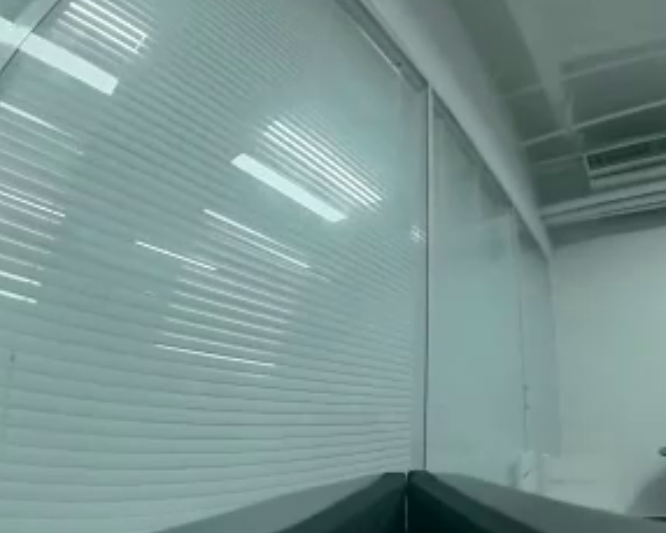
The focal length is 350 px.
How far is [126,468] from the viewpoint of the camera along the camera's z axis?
0.43 metres

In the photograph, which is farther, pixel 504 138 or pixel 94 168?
pixel 504 138

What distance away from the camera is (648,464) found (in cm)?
170.2

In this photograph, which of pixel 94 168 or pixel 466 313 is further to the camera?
pixel 466 313

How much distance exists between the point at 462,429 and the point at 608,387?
2061 millimetres

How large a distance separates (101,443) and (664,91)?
3.58 meters

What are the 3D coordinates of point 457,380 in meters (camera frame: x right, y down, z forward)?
(0.420, 0.392, 1.105)

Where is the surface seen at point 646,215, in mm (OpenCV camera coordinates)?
(2792, -564, 2416)

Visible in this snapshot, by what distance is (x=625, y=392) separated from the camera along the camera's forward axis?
2026 millimetres

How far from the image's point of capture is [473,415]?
3.771ft

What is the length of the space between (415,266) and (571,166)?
2.79m

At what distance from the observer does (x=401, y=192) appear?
3.548 ft

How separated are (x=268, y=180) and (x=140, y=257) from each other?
0.990 feet

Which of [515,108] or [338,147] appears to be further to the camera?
[515,108]

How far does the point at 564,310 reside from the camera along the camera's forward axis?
2.60 m

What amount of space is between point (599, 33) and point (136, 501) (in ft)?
10.04

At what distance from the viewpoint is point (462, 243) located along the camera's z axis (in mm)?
1345

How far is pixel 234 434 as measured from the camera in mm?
557

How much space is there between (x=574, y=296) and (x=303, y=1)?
2.94 metres

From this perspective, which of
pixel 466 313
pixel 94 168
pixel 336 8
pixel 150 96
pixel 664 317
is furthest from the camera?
pixel 664 317

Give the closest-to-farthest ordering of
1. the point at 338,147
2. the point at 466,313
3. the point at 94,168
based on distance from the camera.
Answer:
the point at 94,168 → the point at 338,147 → the point at 466,313

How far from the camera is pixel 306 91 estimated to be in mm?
849

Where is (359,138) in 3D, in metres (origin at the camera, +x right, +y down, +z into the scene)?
(0.067, -0.362, 0.976)
